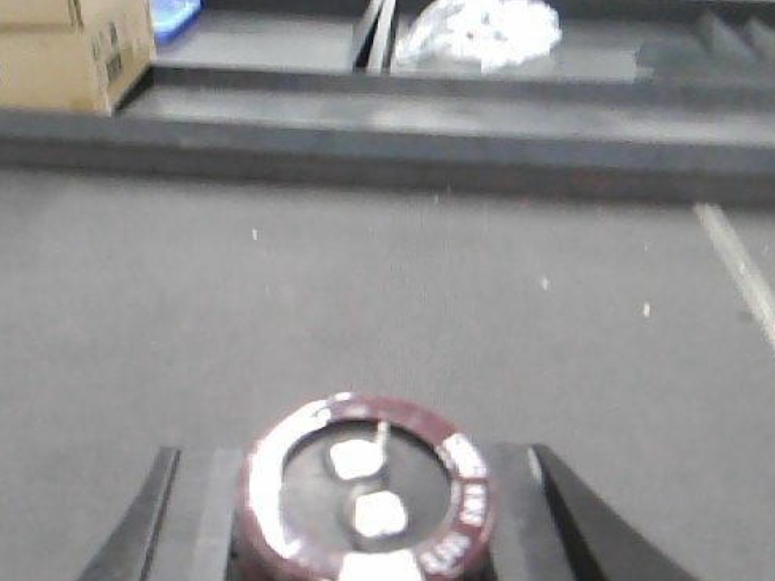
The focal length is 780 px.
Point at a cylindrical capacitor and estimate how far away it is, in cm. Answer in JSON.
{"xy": [364, 523], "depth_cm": 9.0}
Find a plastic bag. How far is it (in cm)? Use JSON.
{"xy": [470, 26], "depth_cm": 149.8}
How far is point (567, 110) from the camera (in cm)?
106.5
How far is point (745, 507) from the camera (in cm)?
54.0
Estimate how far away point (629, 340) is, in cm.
68.7
